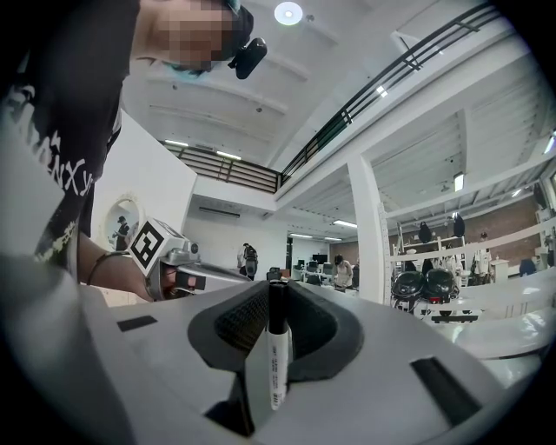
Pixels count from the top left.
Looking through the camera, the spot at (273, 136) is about 206.3 in away.
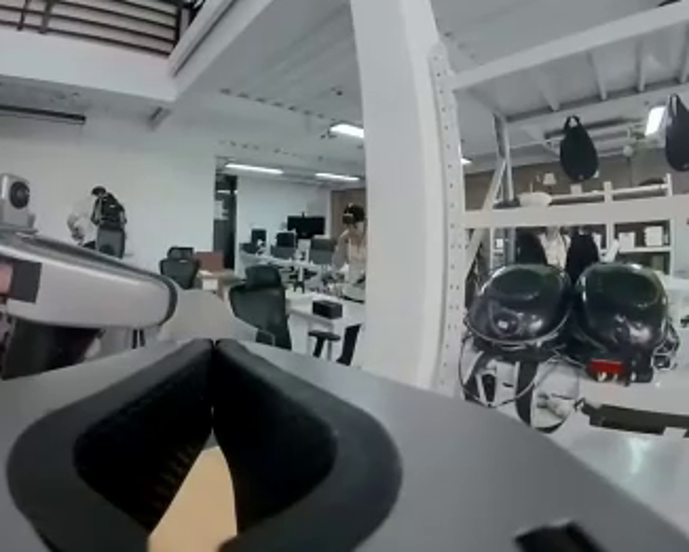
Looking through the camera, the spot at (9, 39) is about 48.3 in away.
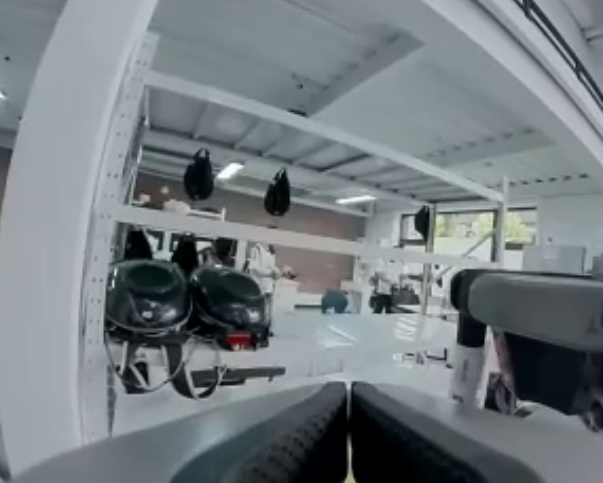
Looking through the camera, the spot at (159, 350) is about 37.2 in away.
